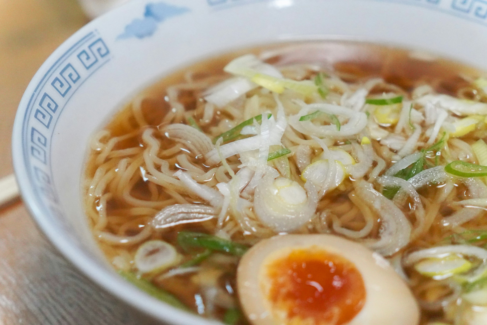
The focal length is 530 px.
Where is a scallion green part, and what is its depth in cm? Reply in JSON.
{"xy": [210, 243], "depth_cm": 14.9}
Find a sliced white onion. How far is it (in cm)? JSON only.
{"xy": [253, 140], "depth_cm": 17.0}
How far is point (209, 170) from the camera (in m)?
0.171
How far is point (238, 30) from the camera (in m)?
0.223
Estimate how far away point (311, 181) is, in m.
0.164
